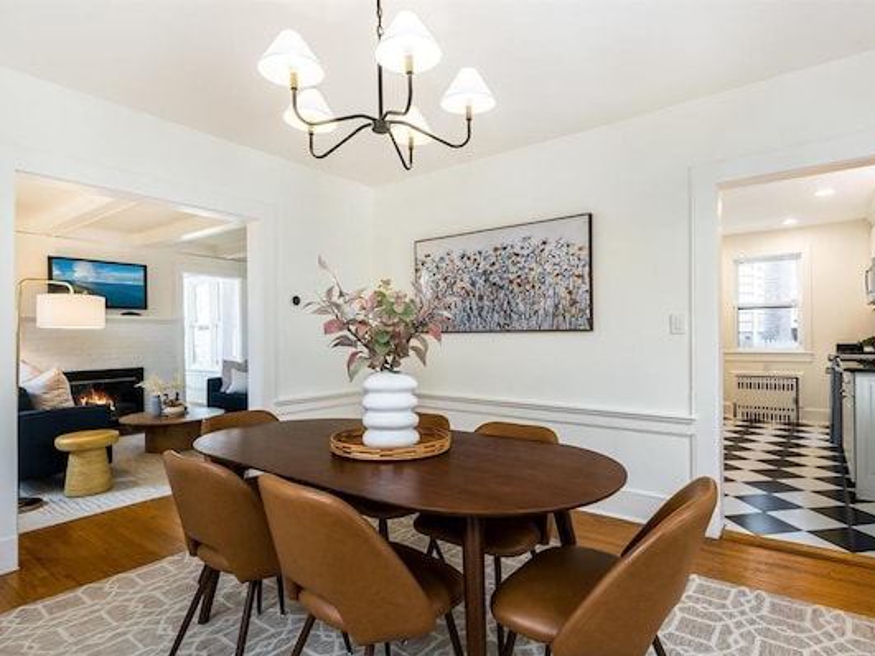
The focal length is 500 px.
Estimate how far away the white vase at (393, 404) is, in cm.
185.4
